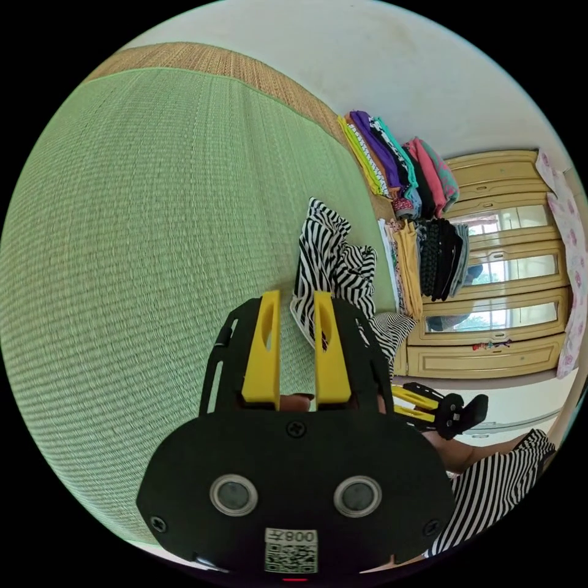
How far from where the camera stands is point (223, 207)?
13.2cm

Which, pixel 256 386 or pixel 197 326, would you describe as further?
pixel 197 326

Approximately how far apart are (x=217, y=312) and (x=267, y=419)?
0.099m

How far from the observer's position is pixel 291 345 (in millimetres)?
179

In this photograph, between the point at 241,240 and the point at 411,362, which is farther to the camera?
the point at 411,362

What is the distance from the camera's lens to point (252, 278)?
0.498 feet

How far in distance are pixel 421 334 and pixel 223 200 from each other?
1438 millimetres

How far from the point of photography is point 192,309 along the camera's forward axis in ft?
0.372

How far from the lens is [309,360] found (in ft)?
0.647

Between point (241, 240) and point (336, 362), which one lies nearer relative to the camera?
point (336, 362)

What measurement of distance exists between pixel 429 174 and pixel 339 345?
0.945 meters

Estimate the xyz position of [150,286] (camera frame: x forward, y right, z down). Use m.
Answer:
(0.092, -0.101, -0.009)

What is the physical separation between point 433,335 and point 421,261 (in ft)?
2.442

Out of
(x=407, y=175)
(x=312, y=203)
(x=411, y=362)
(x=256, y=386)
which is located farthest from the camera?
(x=411, y=362)

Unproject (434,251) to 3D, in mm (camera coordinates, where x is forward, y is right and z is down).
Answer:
(604, 604, -211)

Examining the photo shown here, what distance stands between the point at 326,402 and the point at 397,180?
0.632 meters

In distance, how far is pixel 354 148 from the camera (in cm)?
42.2

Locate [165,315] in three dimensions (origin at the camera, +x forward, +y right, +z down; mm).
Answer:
(98, -93, 11)

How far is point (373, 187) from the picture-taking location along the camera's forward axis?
0.471m

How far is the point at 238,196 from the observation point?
0.468 ft

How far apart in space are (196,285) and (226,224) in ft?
0.194

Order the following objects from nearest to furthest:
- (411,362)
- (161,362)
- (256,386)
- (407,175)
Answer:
(256,386) < (161,362) < (407,175) < (411,362)

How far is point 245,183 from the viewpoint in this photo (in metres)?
0.148
